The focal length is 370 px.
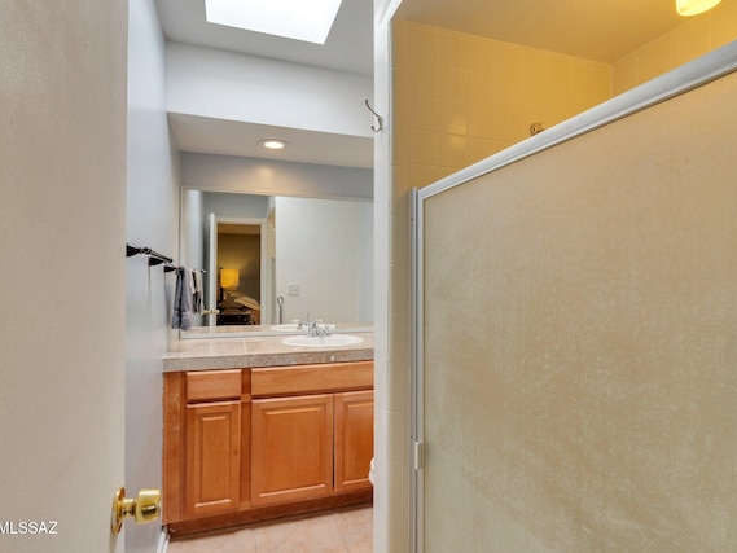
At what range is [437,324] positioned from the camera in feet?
3.56

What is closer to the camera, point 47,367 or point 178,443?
point 47,367

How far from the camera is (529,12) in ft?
3.82

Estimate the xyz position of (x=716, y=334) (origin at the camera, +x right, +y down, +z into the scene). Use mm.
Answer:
(459, 77, 505)

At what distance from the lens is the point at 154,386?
1.52 m

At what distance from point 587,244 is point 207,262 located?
2270mm

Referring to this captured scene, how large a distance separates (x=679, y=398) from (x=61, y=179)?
2.78 feet

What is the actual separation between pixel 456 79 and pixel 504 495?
120 cm

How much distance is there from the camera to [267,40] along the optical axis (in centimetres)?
177

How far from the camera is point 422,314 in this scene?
115 cm

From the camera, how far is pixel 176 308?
1.87m

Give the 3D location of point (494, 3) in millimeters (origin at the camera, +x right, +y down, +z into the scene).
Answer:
(374, -816, 1123)

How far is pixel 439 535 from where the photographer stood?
106 cm

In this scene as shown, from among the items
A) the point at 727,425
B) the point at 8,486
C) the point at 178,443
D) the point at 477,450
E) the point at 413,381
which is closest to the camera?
the point at 8,486

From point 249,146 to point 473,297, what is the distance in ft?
5.93

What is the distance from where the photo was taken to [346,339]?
2350 millimetres

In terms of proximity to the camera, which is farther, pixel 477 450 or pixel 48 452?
pixel 477 450

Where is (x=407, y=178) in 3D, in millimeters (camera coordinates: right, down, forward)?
(123, -314, 1192)

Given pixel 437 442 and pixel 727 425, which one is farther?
pixel 437 442

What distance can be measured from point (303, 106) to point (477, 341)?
161 centimetres

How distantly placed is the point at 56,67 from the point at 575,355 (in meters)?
0.85

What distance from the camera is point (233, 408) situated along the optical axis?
6.01 ft

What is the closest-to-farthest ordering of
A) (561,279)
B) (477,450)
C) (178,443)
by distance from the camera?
(561,279) → (477,450) → (178,443)
